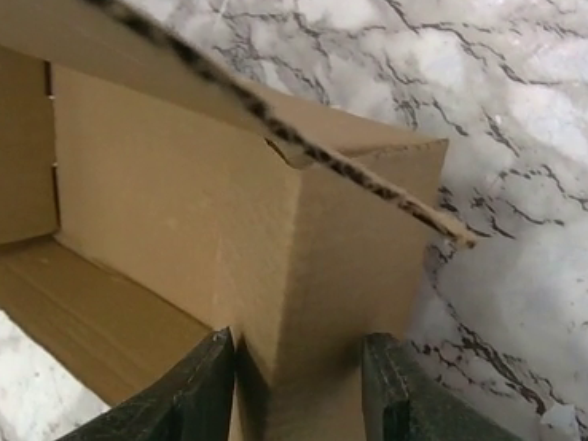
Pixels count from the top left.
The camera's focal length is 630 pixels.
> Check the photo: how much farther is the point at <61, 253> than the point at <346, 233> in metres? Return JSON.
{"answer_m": 0.142}
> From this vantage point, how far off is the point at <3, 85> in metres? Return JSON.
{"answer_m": 0.242}
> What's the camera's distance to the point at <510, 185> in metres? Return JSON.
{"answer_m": 0.166}
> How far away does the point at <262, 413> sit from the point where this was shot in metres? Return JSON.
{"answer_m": 0.135}
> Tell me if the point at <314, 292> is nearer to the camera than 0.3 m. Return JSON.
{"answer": true}
